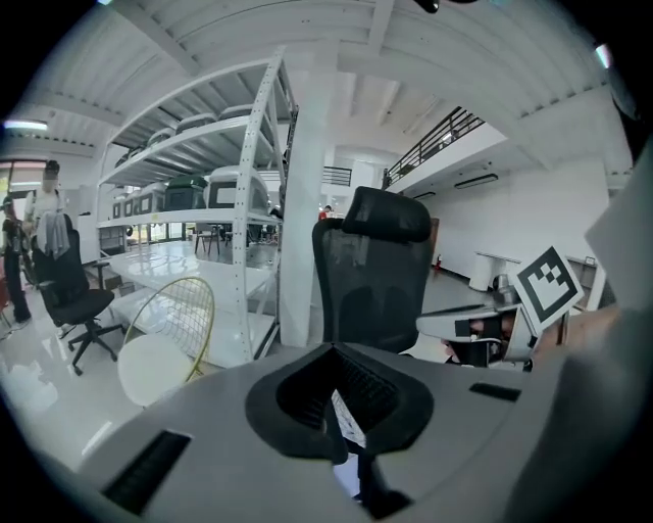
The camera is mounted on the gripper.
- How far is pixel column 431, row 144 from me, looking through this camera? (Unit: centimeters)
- I'd say 281.5 centimeters.
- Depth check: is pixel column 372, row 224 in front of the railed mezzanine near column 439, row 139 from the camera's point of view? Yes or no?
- yes
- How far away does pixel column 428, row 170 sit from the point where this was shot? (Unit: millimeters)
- Roughly 2882 millimeters from the viewpoint.
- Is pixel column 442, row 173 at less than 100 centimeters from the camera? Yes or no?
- no
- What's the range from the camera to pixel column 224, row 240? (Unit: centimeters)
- The camera is 393.1 centimeters from pixel column 224, row 240.
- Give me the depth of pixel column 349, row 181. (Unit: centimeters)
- About 572.8 centimeters from the camera.
